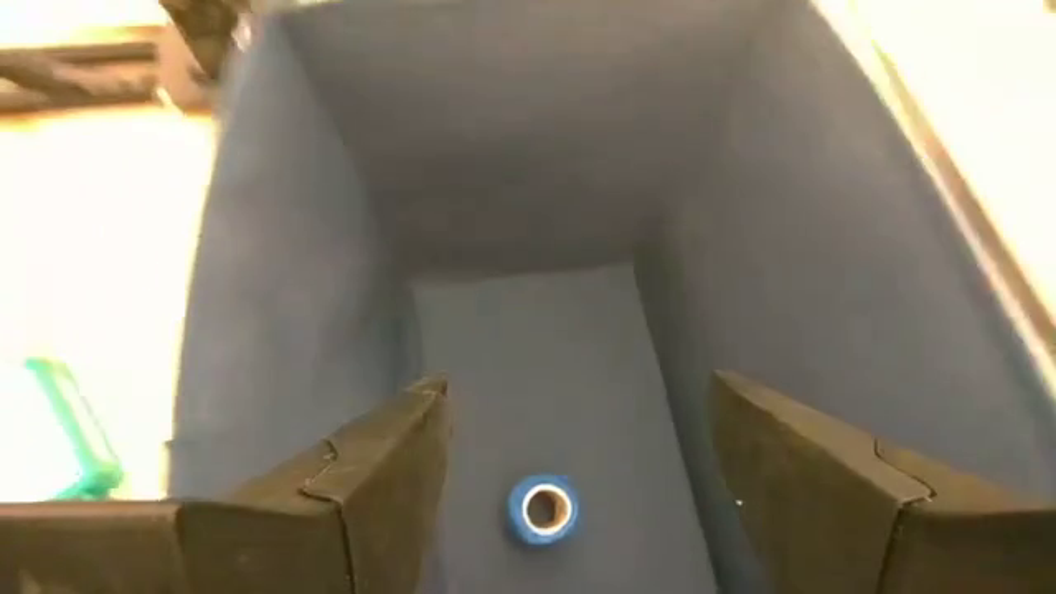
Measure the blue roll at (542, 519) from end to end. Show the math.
Actual span ≈ 4.4 cm
Edges: (542, 474), (542, 545)
Span in pixels = 545 - 474 = 71 px
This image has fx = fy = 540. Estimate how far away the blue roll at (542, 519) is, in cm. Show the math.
Distance from the camera = focal length * actual span / span in pixels = 540 * 4.4 / 71 = 33.5 cm
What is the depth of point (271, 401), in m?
0.218
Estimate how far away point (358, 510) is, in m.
0.063
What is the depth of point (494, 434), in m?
0.421
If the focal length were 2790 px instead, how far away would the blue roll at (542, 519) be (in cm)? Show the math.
Distance from the camera = focal length * actual span / span in pixels = 2790 * 4.4 / 71 = 172.9 cm
